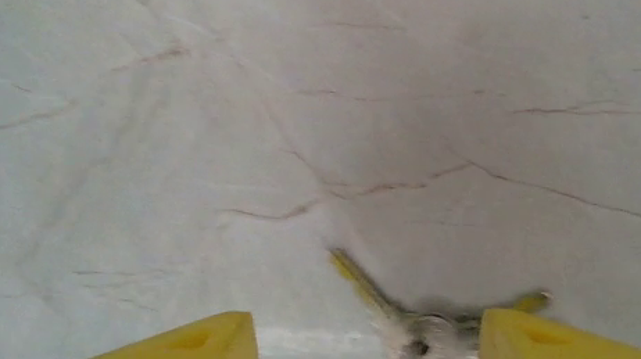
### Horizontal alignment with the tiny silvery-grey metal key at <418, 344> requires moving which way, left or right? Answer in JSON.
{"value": "right"}

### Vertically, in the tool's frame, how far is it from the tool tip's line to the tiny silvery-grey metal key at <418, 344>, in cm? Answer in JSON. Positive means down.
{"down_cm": 4.0}

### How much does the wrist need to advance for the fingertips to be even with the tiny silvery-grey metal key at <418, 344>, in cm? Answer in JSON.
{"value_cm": 3.5}

